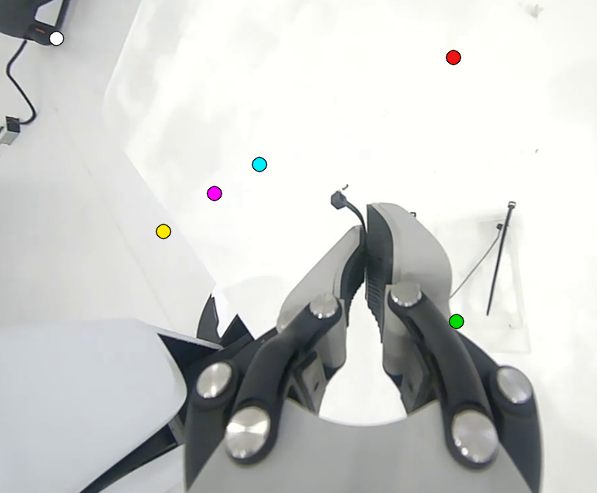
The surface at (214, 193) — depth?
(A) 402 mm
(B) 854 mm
(A) 402 mm
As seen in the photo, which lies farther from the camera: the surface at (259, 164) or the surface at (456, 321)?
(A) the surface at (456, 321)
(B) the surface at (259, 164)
(B) the surface at (259, 164)
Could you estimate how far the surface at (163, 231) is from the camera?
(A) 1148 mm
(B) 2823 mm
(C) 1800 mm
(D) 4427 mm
(C) 1800 mm
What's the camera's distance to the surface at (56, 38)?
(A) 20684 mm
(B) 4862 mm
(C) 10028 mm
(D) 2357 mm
(D) 2357 mm
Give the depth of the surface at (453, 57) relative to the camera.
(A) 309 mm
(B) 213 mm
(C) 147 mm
(B) 213 mm
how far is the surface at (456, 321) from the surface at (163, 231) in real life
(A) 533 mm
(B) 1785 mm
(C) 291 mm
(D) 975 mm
(B) 1785 mm
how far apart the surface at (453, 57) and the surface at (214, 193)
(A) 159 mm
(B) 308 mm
(B) 308 mm
